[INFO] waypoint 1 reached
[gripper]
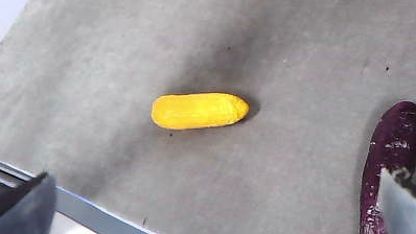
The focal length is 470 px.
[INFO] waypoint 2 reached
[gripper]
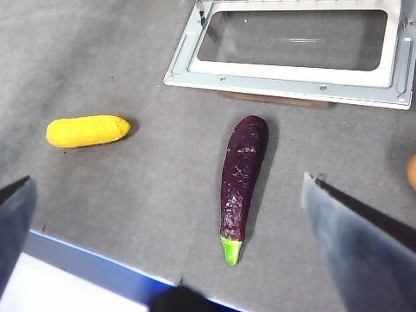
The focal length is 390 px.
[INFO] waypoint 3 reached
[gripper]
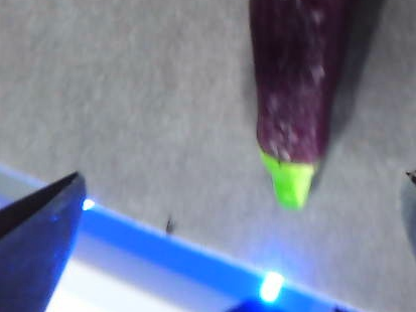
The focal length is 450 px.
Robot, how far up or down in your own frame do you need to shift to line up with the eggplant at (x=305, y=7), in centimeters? up 4.6
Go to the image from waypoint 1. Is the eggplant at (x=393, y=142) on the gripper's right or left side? right
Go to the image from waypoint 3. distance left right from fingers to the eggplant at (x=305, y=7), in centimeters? right 1.9
